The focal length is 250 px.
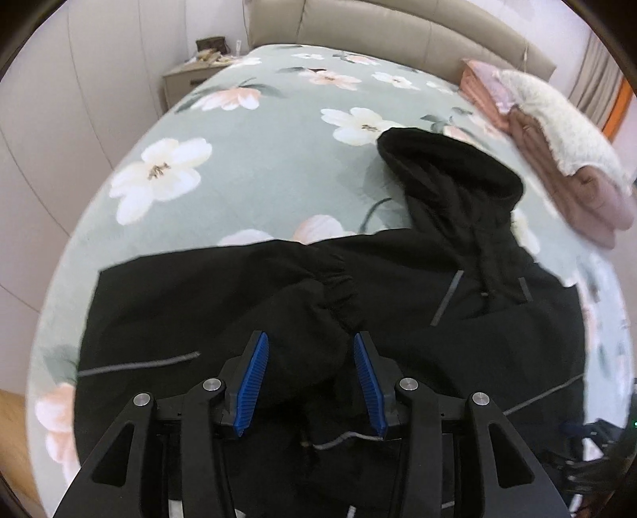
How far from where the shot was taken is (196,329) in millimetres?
166

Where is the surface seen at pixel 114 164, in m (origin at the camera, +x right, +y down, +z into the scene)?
(-1.008, -0.490, 0.851)

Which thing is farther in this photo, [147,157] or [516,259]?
[147,157]

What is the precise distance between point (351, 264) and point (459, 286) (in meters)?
0.120

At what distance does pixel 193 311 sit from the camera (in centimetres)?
17.2

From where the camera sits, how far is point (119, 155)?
870 millimetres

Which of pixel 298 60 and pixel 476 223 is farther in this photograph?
pixel 298 60

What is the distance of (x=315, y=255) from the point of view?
201 millimetres

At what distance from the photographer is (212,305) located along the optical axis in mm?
176

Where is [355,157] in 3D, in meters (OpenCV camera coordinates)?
(0.059, -0.162, 0.367)

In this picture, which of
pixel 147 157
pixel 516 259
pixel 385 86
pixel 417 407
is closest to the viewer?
pixel 417 407

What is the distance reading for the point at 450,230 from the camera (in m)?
0.260

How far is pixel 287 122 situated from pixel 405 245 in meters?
0.329

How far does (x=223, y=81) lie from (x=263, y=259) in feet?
2.142

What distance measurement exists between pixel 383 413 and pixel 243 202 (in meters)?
0.272

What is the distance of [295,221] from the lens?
277mm

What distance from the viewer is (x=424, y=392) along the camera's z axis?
0.067m

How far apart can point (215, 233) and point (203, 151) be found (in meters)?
0.178

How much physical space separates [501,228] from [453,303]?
173 millimetres

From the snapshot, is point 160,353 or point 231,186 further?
point 231,186

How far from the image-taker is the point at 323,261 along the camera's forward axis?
0.655ft

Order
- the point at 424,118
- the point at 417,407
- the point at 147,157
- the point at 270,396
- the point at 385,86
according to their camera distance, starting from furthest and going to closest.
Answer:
the point at 385,86
the point at 424,118
the point at 147,157
the point at 270,396
the point at 417,407

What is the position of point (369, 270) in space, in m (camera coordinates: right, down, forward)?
(0.046, 0.010, 0.219)
